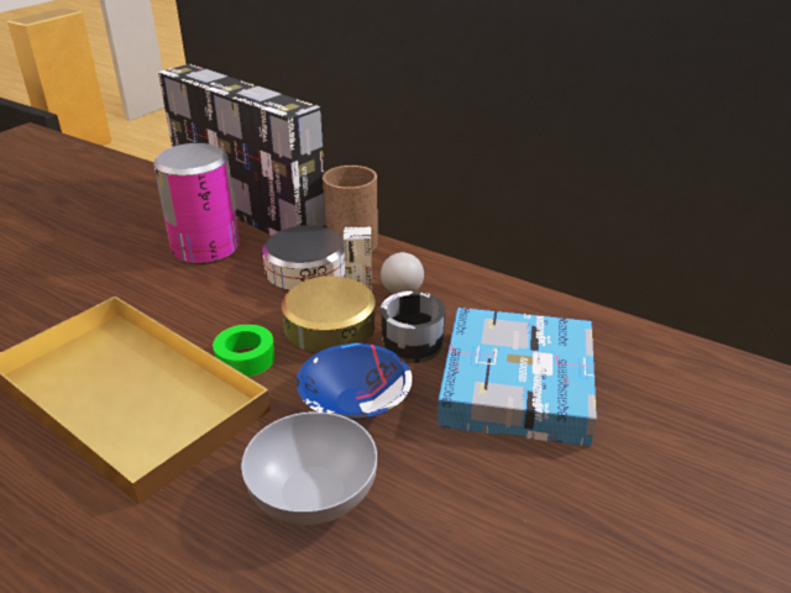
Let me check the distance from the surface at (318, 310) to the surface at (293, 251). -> 10.9 centimetres
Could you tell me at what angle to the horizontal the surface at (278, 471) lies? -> 32°
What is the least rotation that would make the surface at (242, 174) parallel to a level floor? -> 90°
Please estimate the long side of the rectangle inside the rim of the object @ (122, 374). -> 20.9 centimetres
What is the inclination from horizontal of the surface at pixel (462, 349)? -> 0°
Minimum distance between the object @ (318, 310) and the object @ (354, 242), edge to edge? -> 1.1 centimetres
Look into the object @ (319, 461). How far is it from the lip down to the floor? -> 3.2 centimetres
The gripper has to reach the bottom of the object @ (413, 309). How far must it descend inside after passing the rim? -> 3.5 centimetres
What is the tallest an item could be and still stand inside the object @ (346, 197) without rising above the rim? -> 7.3 centimetres
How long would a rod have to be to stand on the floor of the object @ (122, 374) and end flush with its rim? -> 2.1 centimetres
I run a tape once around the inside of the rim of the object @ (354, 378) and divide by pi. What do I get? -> 8.4 centimetres
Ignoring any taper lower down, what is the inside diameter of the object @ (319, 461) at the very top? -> 9.1 centimetres
